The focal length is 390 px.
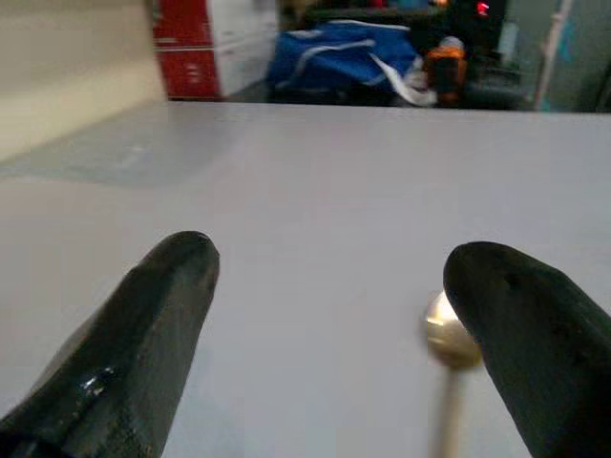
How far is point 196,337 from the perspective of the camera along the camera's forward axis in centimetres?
8.9

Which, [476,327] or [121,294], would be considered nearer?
[121,294]

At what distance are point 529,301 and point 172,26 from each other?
0.93 meters

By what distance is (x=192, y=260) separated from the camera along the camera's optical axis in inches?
3.40

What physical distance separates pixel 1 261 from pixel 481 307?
0.41 meters

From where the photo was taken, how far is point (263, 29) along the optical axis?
977 mm

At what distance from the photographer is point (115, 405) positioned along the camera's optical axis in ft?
0.18

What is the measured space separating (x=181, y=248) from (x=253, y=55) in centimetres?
96.0

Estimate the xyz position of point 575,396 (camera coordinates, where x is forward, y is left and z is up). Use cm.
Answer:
(6.2, -4.3, -2.8)

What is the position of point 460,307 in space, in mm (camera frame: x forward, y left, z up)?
(98, -39, -21)

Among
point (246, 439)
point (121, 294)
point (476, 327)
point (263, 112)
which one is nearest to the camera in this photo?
point (121, 294)

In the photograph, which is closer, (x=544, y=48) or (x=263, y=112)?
(x=263, y=112)

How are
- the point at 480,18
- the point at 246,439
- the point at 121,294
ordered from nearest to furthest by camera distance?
the point at 121,294, the point at 246,439, the point at 480,18

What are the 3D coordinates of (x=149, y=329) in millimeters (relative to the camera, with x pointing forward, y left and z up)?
(62, 25, -17)

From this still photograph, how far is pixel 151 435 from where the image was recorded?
2.59 inches

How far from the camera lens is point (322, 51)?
77.8 centimetres

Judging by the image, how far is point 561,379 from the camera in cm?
6.5

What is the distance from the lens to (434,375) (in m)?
0.22

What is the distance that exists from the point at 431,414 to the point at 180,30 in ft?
2.85

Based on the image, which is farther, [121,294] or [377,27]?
[377,27]

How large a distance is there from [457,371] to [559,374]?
177 millimetres

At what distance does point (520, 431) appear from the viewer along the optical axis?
78mm
